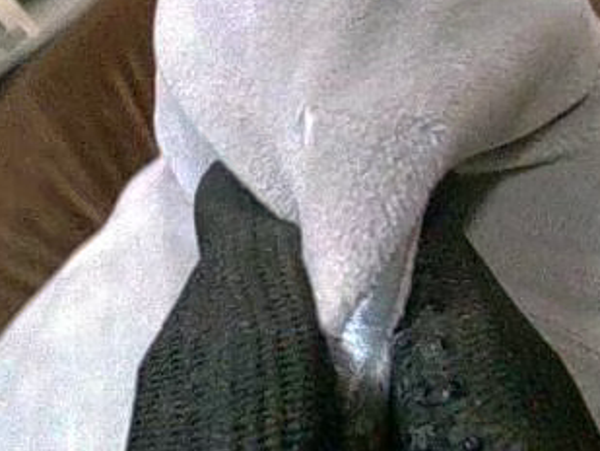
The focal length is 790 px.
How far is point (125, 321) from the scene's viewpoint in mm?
121

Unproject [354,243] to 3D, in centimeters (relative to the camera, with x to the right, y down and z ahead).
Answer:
(0.5, 0.2, 7.1)

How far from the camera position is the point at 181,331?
0.224 feet

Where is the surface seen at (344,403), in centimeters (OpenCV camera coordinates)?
(0.4, 1.5, 6.9)

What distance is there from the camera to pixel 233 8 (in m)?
0.094

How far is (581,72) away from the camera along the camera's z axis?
11.0cm

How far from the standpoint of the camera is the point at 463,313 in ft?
0.222

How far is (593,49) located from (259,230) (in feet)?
0.203

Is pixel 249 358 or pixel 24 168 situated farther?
pixel 24 168

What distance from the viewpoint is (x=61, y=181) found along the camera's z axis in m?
0.858

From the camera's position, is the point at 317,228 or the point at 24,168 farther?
the point at 24,168

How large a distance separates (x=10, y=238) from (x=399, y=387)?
2.775 ft

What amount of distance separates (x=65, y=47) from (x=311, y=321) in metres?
0.860

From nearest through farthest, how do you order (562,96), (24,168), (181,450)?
1. (181,450)
2. (562,96)
3. (24,168)

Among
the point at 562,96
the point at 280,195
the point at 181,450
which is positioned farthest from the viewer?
the point at 562,96

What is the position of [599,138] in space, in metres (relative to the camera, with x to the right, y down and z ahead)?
(0.041, -0.012, 0.111)

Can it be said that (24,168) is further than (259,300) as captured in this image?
Yes

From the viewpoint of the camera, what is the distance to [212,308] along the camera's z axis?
0.227ft

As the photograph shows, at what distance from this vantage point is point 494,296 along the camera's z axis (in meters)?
0.071

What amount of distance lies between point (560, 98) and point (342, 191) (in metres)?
0.047

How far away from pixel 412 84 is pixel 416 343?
29 millimetres

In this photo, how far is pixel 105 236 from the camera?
129mm

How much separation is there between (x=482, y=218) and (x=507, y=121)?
1.2cm
